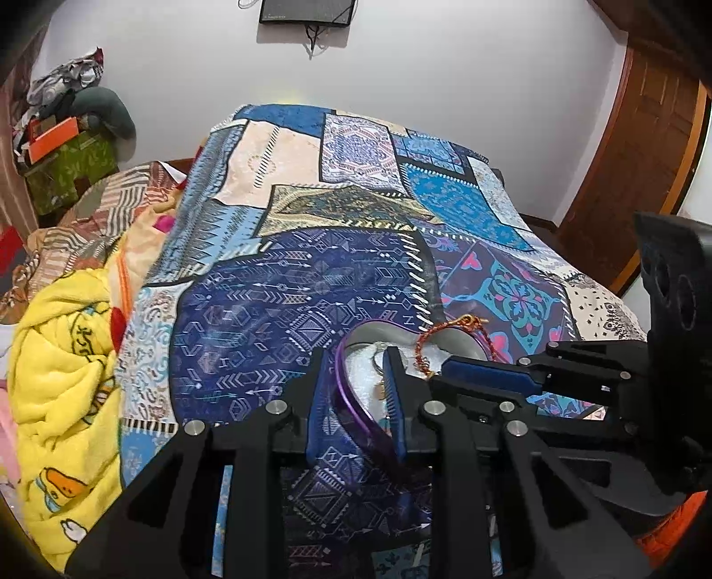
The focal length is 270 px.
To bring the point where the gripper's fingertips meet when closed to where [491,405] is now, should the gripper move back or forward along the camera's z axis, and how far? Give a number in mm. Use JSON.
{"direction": "back", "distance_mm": 28}

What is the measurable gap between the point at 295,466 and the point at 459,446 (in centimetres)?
4.7

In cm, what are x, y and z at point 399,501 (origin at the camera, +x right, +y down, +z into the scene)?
(2.4, 11.9, 11.7)

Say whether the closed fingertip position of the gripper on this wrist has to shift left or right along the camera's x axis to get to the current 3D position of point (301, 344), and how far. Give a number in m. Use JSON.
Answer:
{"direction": "left", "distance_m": 0.036}

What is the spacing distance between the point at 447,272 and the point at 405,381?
16.9 centimetres

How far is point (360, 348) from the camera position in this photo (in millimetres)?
165

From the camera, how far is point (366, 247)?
0.241 meters

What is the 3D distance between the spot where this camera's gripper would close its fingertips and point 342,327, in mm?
61

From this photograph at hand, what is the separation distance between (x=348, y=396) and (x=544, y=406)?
18.4 centimetres

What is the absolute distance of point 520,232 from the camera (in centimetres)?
53.7

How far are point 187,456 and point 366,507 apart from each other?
0.350 feet

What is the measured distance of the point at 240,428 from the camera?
0.067 m

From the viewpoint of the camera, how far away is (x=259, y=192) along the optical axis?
0.381 metres

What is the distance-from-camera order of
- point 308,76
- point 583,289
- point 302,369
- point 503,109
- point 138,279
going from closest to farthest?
point 302,369 < point 138,279 < point 583,289 < point 308,76 < point 503,109

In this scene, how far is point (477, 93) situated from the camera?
1.104 m

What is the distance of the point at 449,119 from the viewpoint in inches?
48.28

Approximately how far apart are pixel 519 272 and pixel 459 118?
1363 millimetres

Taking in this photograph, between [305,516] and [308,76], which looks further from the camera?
[308,76]

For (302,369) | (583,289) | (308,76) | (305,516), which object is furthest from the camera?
(308,76)

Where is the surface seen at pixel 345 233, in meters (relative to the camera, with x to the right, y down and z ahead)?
(-0.010, -0.050, 0.250)

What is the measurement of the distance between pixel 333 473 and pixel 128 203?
2.846 feet

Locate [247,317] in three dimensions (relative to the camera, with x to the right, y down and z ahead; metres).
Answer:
(-0.078, 0.021, 0.183)

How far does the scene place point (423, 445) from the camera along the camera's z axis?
6.7 cm

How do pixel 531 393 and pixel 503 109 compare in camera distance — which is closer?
pixel 531 393

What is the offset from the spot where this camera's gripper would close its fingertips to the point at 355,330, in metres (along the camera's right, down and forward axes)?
(0.000, -0.009, 0.031)

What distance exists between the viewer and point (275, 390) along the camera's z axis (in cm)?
15.0

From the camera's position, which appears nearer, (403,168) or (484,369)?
(484,369)
